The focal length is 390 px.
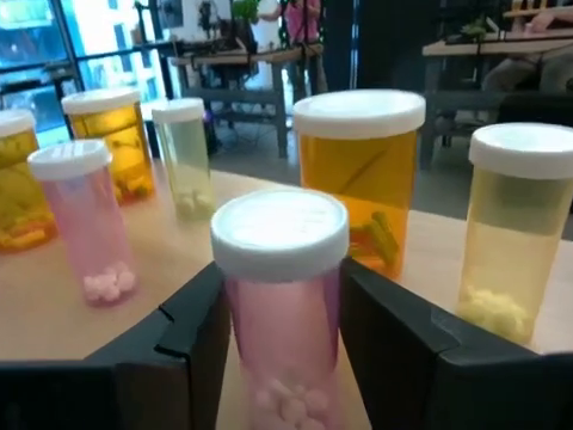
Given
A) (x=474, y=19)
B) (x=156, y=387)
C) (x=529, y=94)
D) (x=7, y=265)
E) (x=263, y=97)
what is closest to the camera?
(x=156, y=387)

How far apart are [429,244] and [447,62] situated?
2.75 metres

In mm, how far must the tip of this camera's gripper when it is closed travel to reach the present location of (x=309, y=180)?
47

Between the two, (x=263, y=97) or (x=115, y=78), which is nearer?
(x=263, y=97)

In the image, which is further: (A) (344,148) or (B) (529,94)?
(B) (529,94)

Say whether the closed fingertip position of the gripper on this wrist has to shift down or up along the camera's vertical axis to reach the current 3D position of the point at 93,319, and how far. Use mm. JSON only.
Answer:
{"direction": "down", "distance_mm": 22}

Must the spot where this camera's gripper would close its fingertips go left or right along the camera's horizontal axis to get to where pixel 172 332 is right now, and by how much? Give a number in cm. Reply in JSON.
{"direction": "left", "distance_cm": 2.0}

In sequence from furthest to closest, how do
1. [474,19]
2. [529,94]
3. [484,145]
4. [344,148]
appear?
[474,19] → [529,94] → [344,148] → [484,145]

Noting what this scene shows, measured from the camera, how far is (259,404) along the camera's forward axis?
92 mm

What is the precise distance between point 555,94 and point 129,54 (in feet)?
11.68

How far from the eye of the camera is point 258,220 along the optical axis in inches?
2.93

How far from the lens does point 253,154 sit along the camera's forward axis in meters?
3.28

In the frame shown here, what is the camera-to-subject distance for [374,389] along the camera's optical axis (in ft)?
0.28

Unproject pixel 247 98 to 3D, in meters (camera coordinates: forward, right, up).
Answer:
(3.115, -0.318, 0.938)

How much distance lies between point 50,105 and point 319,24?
8.337ft

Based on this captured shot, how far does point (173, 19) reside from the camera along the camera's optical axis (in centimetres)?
343.9

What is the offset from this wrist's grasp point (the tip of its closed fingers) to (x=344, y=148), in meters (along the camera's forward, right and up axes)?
(0.018, 0.017, 0.040)

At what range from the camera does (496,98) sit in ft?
7.76

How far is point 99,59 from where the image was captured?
11.898 feet

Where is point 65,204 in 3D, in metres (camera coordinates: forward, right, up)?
(0.130, -0.078, 0.004)

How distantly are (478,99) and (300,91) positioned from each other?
4.465 feet

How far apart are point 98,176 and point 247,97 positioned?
10.292 feet

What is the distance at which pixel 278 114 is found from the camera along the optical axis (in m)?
3.09

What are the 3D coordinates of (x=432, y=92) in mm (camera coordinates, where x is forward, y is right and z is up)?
(2631, 953, 805)

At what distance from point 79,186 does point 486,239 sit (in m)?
0.13

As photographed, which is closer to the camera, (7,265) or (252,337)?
(252,337)

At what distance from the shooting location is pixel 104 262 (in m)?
0.15
